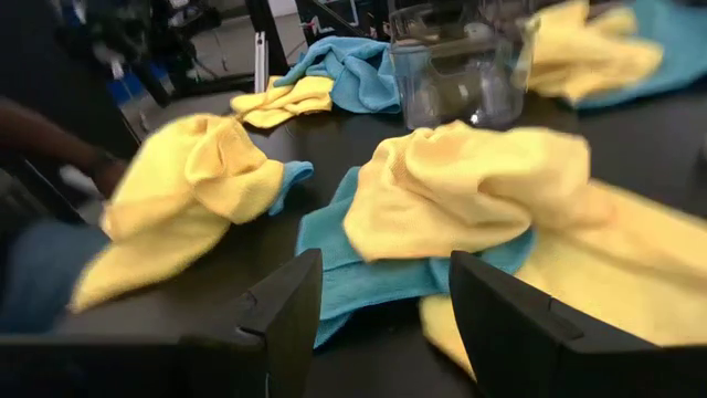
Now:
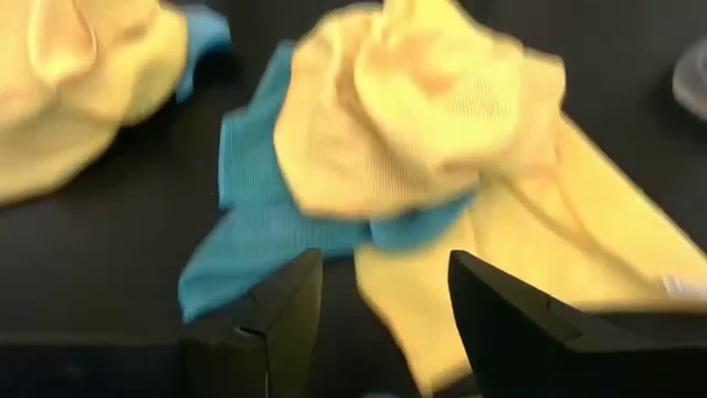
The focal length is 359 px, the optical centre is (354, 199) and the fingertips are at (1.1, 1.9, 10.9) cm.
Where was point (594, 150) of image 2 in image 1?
[649, 206]
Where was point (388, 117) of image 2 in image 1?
[434, 173]
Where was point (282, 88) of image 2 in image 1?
[350, 195]
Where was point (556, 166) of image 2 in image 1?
[612, 218]
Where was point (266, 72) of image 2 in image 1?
[339, 186]
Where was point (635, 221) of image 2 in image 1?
out of view
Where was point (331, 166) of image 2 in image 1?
[391, 225]
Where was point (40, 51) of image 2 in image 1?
[191, 169]
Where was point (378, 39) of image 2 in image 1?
[421, 137]
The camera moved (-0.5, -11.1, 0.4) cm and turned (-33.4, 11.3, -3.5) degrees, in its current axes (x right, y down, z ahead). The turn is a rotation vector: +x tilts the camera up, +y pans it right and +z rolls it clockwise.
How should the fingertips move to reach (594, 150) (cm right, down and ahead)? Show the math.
Match in image 1: (649, 206)
Lens distortion: small
Without the rotation = (649, 206) rotated by (33.4, -11.3, 3.5) degrees = (583, 6)
Disparity in y = 6 − 150 = -144 px
Pixels from centre = 6 − 199 = -193 px
Depth = (focal length × move down − pixels from centre × move ahead) / disparity = (359 × (-11.1) − (-193) × 0.4) / (-144) = (-3984.9 − (-77.2)) / (-144) = -3907.7 / (-144) = 27.1 cm
Right of the camera ≈ 18.4 cm
Down from the camera ≈ -3.7 cm
Offset = (right, down, depth) − fingertips = (18.4, -3.7, 27.1) − (1.1, 1.9, 10.9) = (17.3, -5.6, 16.2) cm
Between the fingers? no
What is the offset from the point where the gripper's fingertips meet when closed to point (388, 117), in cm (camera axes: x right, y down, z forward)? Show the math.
Match in image 1: (434, 173)
Lens distortion: small
Without the rotation = (434, 173) rotated by (33.4, -11.3, 3.5) degrees = (380, -68)
Disparity in y = -68 − 117 = -185 px
Pixels from centre = -68 − 199 = -267 px
Depth = (focal length × move down − pixels from centre × move ahead) / disparity = (359 × (-11.1) − (-267) × 0.4) / (-185) = (-3984.9 − (-106.8)) / (-185) = -3878.1 / (-185) = 21.0 cm
Right of the camera = (x − centre x) × depth / focal length = (388 − 354) × 21.0 / 359 = 2.0 cm
Down from the camera = (y − centre y) × depth / focal length = (117 − 199) × 21.0 / 359 = -4.8 cm
Offset = (right, down, depth) − fingertips = (2.0, -4.8, 21.0) − (1.1, 1.9, 10.9) = (0.9, -6.7, 10.1) cm
Between the fingers? no
